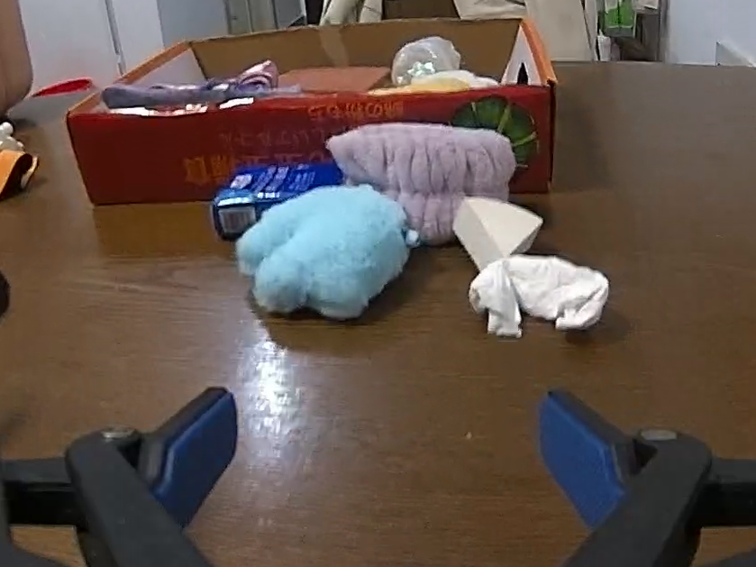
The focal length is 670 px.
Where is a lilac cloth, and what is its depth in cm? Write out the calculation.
Location: (425, 167)
Edges: (347, 179), (508, 188)
Apparent size = √((508 − 347)² + (188 − 179)²) = 161 px
Physical size ≈ 9.0 cm
Depth = focal length × physical size / apparent size = 670 × 9.0 / 161 = 37.5 cm
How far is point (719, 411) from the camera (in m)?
0.23
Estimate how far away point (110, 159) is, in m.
0.43
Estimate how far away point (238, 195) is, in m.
0.38
